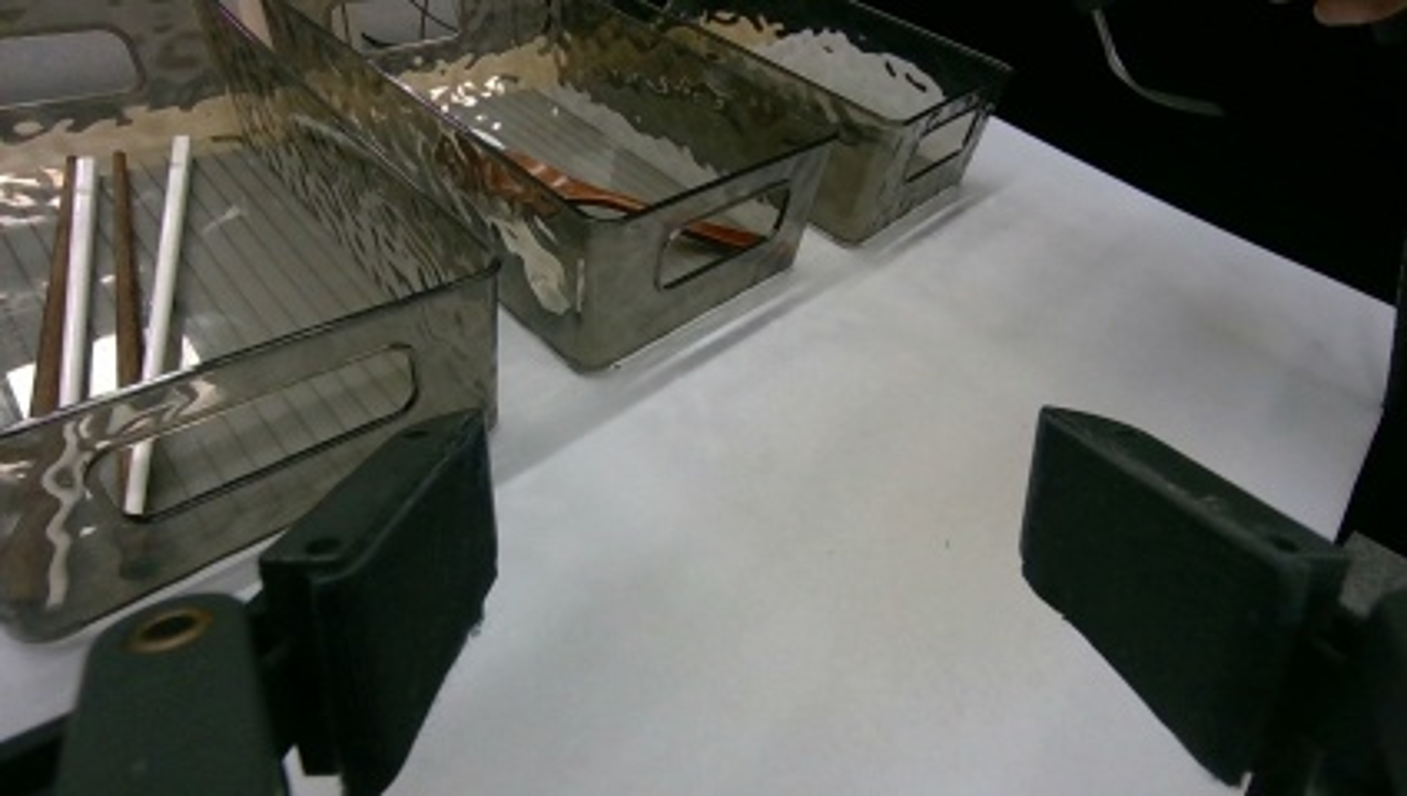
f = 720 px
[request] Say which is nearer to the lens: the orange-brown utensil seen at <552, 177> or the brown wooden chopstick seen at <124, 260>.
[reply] The brown wooden chopstick.
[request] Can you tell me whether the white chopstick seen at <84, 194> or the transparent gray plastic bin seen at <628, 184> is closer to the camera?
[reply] The white chopstick.
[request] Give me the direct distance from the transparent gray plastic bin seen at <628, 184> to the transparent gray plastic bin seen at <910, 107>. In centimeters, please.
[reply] Approx. 21.8 centimeters.
